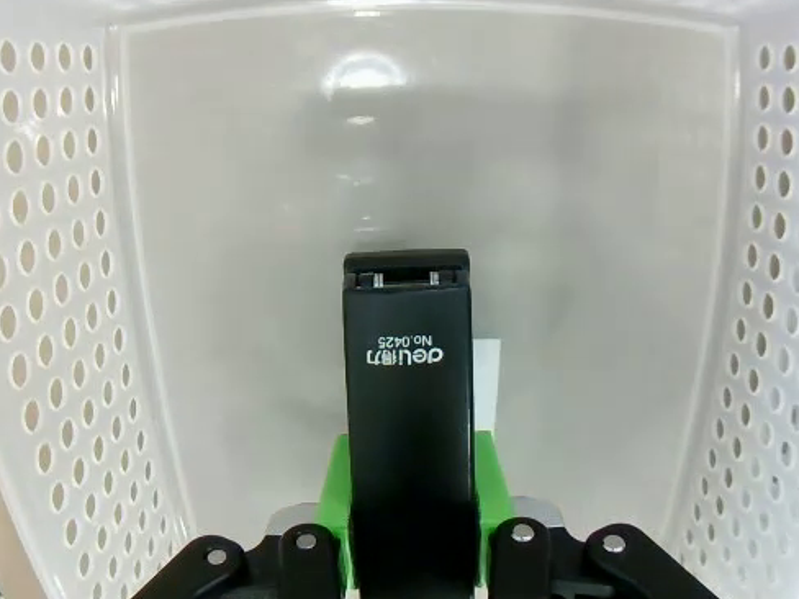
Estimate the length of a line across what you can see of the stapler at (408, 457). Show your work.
Real span ≈ 2.6 cm
Opposite edges: (348, 459), (474, 455)
Span in the image = √((474 − 348)² + (459 − 455)²) = 126 px
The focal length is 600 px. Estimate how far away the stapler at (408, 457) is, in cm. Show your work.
Distance from the camera = focal length × real span / span in the image = 600 × 2.6 / 126 = 12.4 cm
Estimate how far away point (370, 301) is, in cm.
12.0
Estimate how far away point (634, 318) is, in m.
0.179
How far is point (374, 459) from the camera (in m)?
0.119
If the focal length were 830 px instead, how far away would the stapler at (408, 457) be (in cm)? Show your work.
Distance from the camera = focal length × real span / span in the image = 830 × 2.6 / 126 = 17.1 cm
